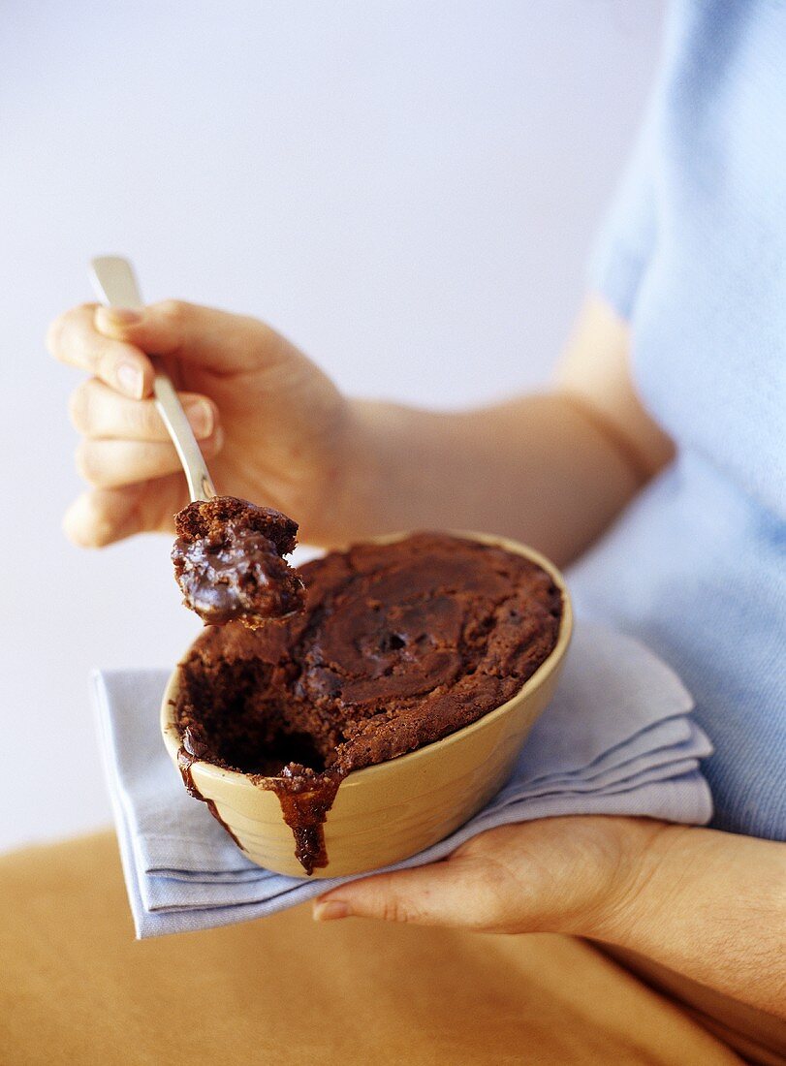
Prompt: How far does the camera sit from the oval ceramic dish? Report lengths in centimeters. Roughly is fine.
Response: 58 centimetres

Prompt: Estimate the distance that separates the blue folded napkin at (553, 774) and the oval ceramic dish at (392, 786). Report lengths in centimeters. Roughly is fine.
Response: 11 centimetres

Prompt: How long would the blue folded napkin be if I held it up to a ruler? Report lengths in centimeters. Roughly is fine.
Response: 27 centimetres

